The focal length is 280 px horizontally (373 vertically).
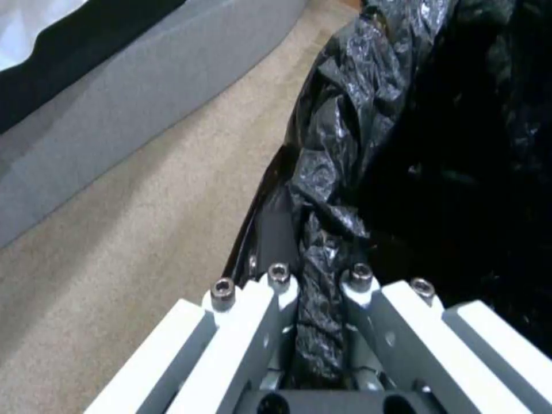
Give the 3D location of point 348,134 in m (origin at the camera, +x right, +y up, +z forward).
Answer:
(0.036, 0.027, 0.139)

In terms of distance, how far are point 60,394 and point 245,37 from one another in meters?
0.657

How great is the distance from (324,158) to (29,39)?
356mm

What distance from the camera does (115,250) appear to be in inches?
19.65

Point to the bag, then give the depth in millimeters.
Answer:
(345, 149), 136 millimeters

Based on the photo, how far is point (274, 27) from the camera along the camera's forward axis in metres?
0.806

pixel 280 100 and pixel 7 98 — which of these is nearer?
pixel 7 98

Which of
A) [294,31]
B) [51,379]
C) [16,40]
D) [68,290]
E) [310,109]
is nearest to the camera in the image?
[310,109]

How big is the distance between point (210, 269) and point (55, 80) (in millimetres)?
312

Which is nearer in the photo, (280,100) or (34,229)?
(34,229)

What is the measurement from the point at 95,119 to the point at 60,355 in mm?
292

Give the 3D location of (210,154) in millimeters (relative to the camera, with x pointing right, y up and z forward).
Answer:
(-149, 87, 633)

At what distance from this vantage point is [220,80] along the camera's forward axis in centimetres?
71.0

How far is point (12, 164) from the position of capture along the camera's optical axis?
414mm

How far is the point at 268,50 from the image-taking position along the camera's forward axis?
82.9 centimetres

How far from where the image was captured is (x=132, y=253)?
502mm

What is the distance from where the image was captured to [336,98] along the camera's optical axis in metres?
0.142

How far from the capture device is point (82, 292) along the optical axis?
458 mm
